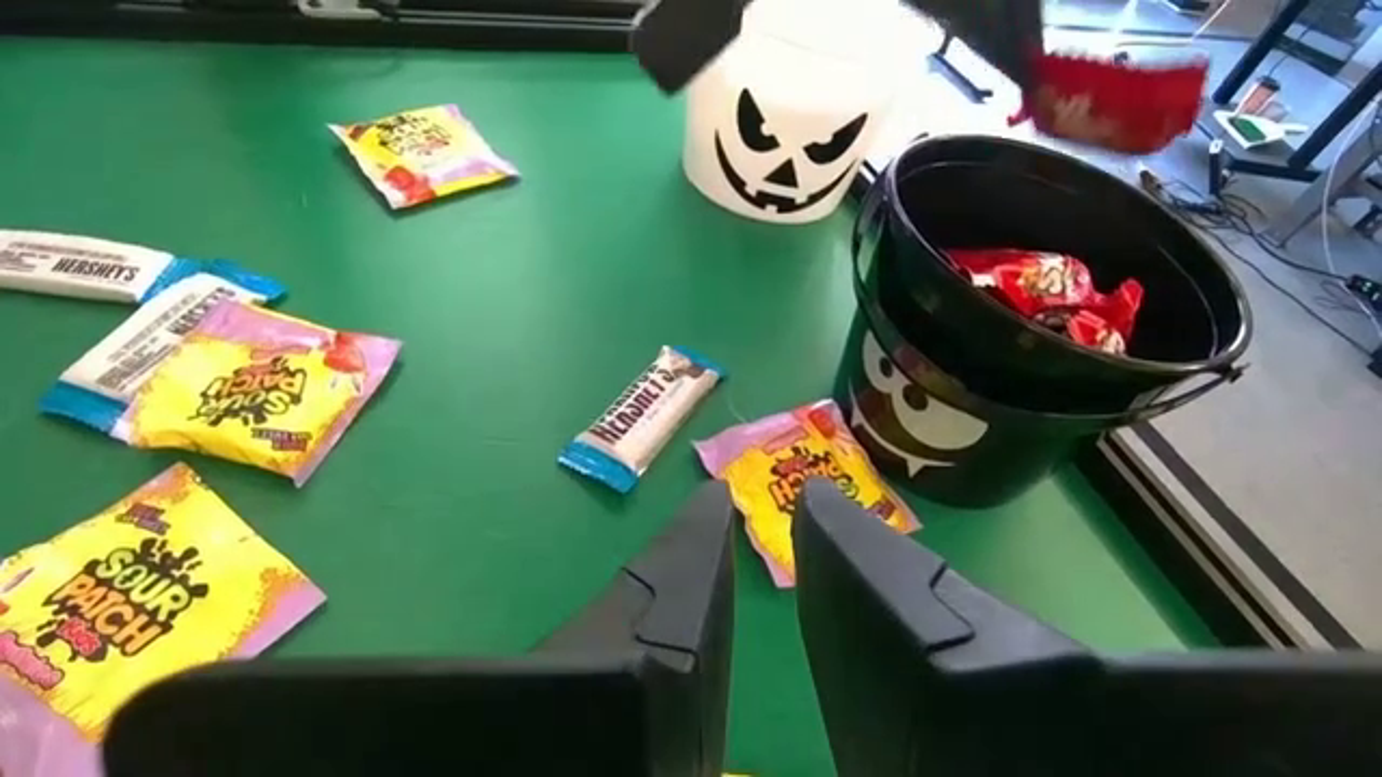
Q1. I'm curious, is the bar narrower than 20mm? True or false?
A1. False.

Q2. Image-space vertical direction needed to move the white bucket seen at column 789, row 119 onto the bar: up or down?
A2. Down.

